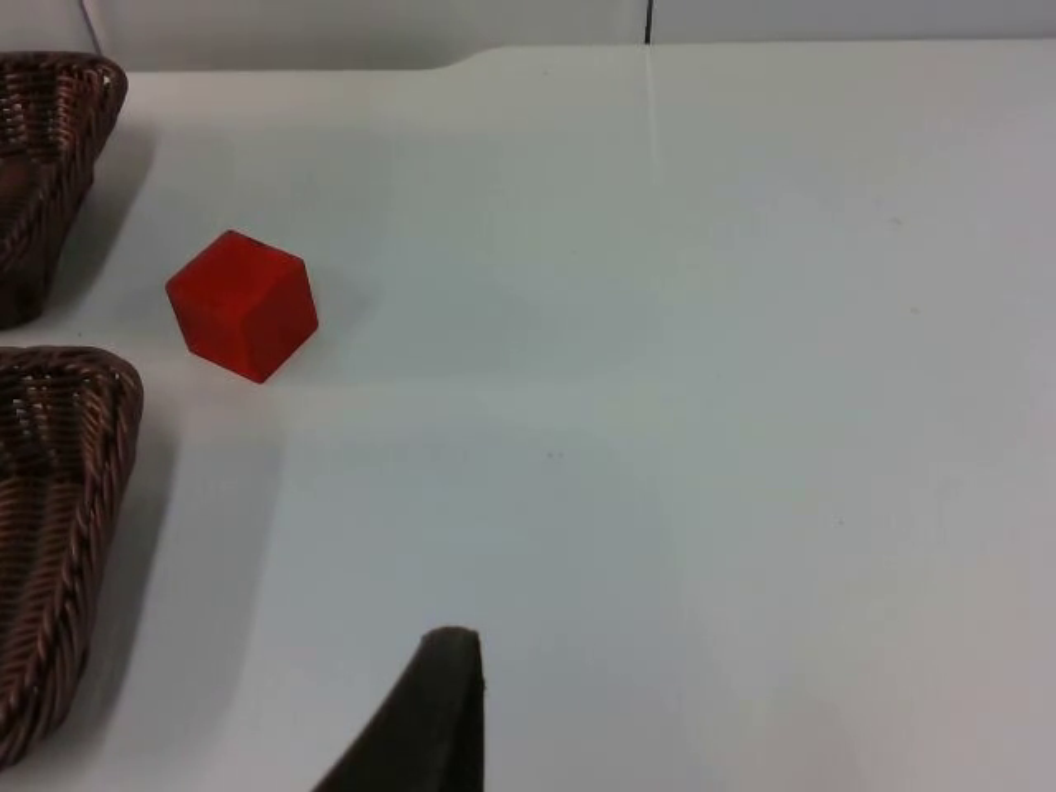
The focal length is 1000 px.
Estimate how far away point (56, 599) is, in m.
0.369
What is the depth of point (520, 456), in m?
0.489
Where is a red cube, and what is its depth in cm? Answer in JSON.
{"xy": [241, 304], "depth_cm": 49.4}
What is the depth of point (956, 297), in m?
0.553
